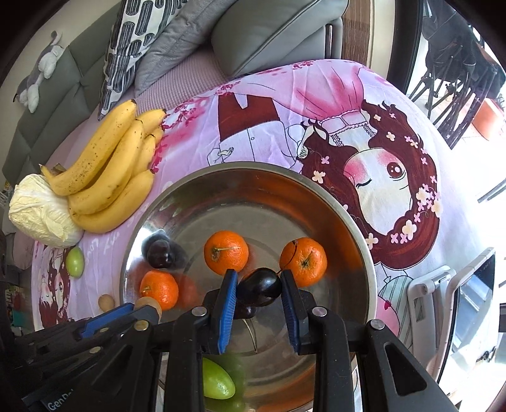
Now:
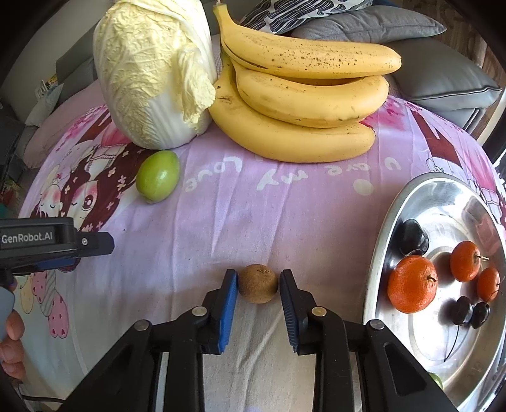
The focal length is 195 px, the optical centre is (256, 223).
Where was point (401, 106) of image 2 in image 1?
[208, 100]
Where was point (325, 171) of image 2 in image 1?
[126, 225]
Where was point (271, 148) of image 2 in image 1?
[100, 229]
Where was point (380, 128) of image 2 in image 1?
[168, 154]
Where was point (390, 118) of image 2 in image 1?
[184, 130]
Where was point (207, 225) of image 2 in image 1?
[94, 281]
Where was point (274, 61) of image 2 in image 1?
[71, 190]
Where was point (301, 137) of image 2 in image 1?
[106, 216]
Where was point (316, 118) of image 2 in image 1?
[99, 206]
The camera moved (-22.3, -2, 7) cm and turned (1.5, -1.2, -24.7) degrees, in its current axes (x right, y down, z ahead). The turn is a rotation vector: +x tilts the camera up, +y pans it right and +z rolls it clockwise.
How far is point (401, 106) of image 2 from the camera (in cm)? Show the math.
Same point in image 1: (208, 100)
Lens distortion: too large to triangulate
Depth by eye ≈ 20.9 cm
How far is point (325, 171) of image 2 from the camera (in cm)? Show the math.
Same point in image 1: (126, 225)
Lens distortion: too large to triangulate
Depth by eye ≈ 16.1 cm
